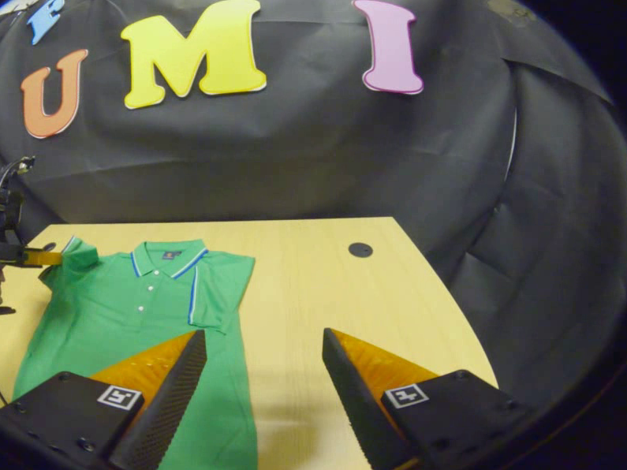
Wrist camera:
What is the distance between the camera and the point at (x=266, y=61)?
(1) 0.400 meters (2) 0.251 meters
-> (1)
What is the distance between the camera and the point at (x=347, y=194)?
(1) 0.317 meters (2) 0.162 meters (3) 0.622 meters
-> (3)
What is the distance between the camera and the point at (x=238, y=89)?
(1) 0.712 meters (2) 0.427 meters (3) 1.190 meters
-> (2)
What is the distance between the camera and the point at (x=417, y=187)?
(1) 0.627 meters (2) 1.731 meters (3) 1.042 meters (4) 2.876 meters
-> (1)
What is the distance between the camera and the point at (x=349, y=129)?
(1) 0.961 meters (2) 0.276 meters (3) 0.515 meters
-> (3)
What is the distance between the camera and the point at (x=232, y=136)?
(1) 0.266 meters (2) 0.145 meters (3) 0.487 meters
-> (3)
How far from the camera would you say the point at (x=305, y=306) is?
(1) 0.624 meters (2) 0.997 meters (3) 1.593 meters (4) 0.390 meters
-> (4)
